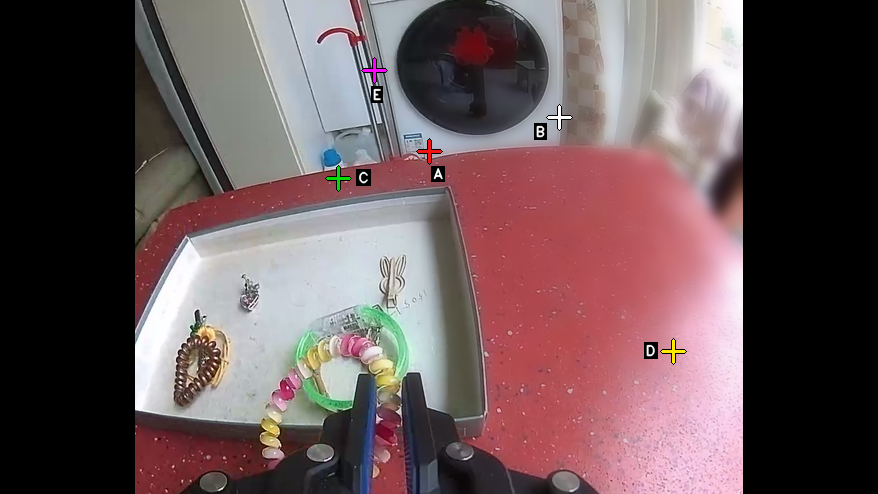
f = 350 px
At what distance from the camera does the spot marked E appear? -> 996 millimeters.
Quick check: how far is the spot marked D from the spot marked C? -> 406 millimeters.
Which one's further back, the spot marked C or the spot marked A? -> The spot marked A.
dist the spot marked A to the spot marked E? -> 371 millimeters.
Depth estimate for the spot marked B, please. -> 1169 millimeters.
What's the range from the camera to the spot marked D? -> 213 millimeters.
